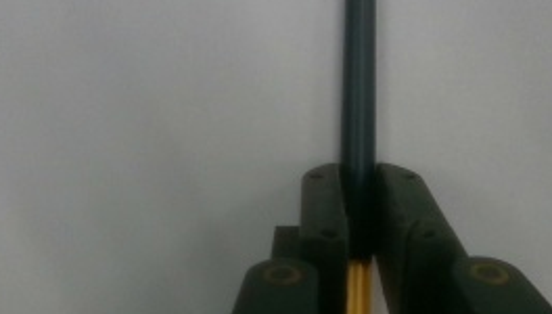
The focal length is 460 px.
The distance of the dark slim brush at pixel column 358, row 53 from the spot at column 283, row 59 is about 18 millimeters.
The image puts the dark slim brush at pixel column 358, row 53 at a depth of 102 millimeters.
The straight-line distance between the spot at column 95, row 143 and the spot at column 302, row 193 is 59 millimeters.
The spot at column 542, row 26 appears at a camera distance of 103 millimeters.
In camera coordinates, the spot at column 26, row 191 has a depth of 118 millimeters.
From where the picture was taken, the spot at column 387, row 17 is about 106 millimeters away.
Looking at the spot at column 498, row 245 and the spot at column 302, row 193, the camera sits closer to the spot at column 302, row 193.
